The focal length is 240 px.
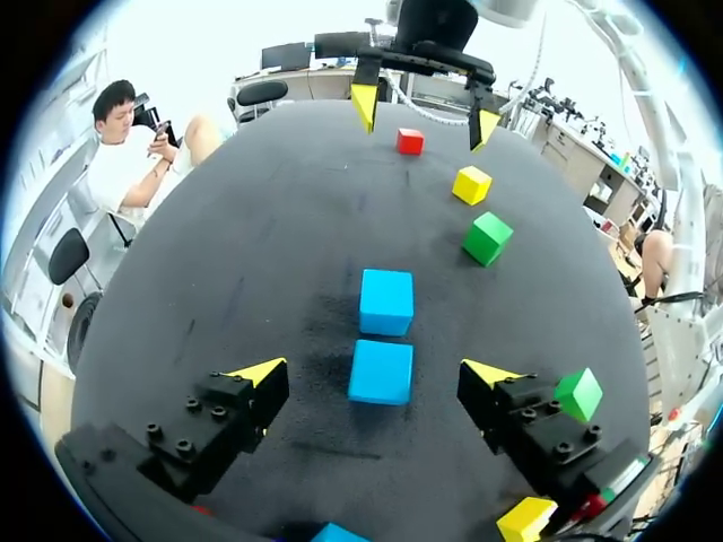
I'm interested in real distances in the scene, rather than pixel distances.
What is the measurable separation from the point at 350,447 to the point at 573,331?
20.9 centimetres

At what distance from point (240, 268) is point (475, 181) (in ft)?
0.795

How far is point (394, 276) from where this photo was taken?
145 mm

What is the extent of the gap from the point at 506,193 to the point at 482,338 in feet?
0.718

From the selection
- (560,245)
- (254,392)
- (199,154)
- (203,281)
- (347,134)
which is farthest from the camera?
(199,154)

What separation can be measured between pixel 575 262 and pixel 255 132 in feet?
1.832

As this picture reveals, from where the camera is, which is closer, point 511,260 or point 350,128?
point 511,260

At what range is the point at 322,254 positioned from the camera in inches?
7.46

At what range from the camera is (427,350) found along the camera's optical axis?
5.85 inches

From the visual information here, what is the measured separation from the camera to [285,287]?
0.557 feet

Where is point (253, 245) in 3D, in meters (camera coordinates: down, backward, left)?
(-0.027, -0.192, 0.106)

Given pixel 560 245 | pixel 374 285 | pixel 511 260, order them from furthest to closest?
pixel 560 245 → pixel 511 260 → pixel 374 285

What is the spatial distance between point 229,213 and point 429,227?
8.17 inches

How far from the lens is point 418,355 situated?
14.7cm

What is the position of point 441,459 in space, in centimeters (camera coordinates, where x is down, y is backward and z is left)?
(10.9, -10.7, -4.1)

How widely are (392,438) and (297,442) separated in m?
0.056

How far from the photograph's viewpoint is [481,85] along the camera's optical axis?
0.497ft

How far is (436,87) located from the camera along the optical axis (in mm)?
1955

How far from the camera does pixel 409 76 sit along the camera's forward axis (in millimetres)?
1674

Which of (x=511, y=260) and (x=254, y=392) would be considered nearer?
(x=254, y=392)

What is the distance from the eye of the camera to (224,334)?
5.64 inches

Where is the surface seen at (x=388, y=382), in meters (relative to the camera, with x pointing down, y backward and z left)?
(0.052, -0.108, -0.008)
